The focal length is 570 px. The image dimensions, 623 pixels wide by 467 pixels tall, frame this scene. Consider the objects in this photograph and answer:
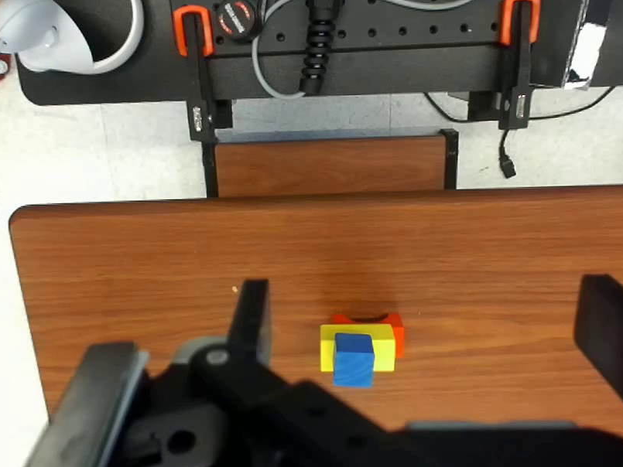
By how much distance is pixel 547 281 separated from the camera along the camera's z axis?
1.658 ft

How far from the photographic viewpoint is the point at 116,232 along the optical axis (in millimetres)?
503

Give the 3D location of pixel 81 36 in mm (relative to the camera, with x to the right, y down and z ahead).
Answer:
(-177, -152, 445)

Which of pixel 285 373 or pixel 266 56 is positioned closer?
pixel 266 56

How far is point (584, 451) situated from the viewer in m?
0.090

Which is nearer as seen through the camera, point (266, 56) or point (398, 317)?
point (266, 56)

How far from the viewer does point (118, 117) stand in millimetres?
1255

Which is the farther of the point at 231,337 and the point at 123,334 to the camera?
the point at 123,334

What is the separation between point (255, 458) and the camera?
0.316 feet

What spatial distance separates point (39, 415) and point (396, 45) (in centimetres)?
143.4

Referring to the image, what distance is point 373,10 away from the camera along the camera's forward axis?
449 millimetres

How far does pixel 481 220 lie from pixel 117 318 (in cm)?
34.2

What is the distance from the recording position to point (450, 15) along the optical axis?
44.7 cm

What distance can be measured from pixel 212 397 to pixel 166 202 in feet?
1.371

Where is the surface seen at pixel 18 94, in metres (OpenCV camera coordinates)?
(-0.632, -0.300, 1.252)

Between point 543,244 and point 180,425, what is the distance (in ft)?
1.466

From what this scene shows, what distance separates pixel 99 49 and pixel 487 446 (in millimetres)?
475

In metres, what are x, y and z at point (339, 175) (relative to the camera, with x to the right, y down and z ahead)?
(0.053, -0.110, 1.070)

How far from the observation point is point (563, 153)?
1.193 m

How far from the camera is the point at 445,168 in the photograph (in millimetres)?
1076

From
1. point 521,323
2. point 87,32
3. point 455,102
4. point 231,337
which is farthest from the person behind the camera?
point 455,102

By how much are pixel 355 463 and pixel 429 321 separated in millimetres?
456

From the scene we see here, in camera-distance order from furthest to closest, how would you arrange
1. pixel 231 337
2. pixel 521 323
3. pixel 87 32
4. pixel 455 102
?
1. pixel 455 102
2. pixel 521 323
3. pixel 87 32
4. pixel 231 337
